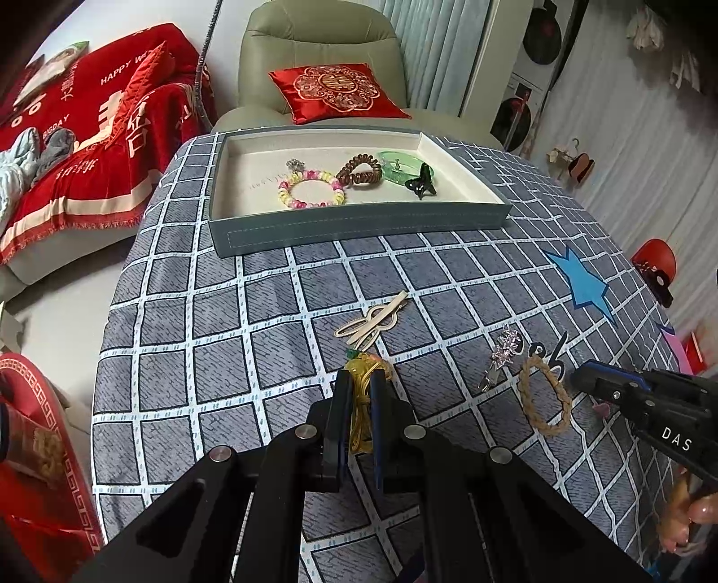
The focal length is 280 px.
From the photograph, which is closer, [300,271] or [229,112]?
[300,271]

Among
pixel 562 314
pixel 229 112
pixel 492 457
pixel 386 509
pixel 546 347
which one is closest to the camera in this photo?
pixel 492 457

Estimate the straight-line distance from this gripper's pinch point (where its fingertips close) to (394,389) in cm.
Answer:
2.9

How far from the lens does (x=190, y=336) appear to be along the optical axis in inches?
5.89

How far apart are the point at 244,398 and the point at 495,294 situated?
20.0 cm

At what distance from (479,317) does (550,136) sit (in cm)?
256.2

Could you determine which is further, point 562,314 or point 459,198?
point 459,198

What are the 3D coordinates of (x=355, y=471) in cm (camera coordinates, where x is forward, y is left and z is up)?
(12.0, 0.3, -8.1)

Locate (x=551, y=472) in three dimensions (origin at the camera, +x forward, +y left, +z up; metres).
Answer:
(0.124, -0.123, -0.107)

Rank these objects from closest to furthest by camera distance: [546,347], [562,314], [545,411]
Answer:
1. [545,411]
2. [546,347]
3. [562,314]

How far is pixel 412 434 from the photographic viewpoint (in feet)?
0.252

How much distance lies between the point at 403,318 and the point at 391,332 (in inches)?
0.60

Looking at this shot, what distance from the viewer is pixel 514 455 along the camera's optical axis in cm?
6.2

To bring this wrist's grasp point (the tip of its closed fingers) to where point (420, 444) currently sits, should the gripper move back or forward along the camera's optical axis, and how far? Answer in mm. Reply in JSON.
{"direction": "back", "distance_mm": 58}

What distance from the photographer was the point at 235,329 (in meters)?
0.158

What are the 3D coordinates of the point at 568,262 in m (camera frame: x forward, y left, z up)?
(0.276, -0.260, 0.056)

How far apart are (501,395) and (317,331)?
0.125 m

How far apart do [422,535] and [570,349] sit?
0.191m

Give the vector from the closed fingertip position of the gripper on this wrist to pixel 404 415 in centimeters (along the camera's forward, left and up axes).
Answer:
(-4.1, -1.5, -0.3)

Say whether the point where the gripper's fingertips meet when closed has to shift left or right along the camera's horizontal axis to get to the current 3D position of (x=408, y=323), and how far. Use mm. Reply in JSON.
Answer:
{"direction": "right", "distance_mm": 31}

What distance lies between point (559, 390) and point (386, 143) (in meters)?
0.381

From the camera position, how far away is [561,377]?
0.170 m

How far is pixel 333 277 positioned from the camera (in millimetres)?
193

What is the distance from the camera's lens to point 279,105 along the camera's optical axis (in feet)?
2.647

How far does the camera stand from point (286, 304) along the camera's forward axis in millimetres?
173

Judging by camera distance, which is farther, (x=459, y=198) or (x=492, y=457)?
(x=459, y=198)

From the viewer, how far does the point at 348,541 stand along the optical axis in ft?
0.316
